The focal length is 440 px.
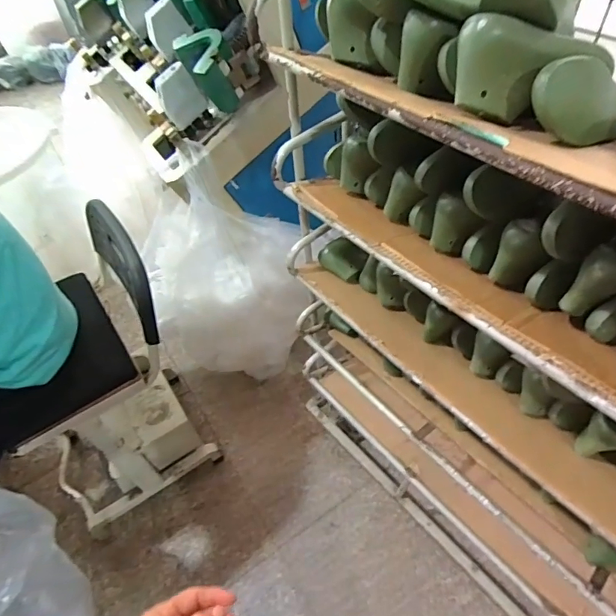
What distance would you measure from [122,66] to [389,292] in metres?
1.174

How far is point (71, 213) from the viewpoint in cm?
146.4

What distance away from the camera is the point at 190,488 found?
1226 mm

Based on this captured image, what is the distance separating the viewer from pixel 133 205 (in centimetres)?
151.8

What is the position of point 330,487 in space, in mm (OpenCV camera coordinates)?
(64, 504, 1247)

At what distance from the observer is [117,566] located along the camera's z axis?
1136 millimetres

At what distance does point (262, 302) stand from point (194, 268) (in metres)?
0.216

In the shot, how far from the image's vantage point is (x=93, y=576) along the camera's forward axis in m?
1.111

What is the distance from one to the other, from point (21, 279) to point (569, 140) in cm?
79.3

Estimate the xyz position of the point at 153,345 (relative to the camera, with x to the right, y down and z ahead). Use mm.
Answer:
(-311, 75, 897)

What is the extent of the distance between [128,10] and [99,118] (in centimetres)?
36.7

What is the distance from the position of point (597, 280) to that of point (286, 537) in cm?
100.9

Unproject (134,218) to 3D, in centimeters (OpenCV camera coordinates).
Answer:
(-59.2, -30.4, 151.6)

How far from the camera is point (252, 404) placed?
1.418 metres

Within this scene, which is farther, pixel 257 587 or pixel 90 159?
pixel 90 159

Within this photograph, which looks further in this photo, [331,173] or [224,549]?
[224,549]

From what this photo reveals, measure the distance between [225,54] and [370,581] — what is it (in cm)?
130.7

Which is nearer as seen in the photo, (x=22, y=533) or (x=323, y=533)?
(x=22, y=533)

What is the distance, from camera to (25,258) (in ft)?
2.460

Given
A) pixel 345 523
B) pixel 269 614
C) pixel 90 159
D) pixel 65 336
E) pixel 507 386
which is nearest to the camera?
pixel 507 386

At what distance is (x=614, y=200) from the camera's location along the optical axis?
33.7 centimetres

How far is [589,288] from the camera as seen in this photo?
1.608 feet

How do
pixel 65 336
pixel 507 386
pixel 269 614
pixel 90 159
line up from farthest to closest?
pixel 90 159 → pixel 269 614 → pixel 65 336 → pixel 507 386
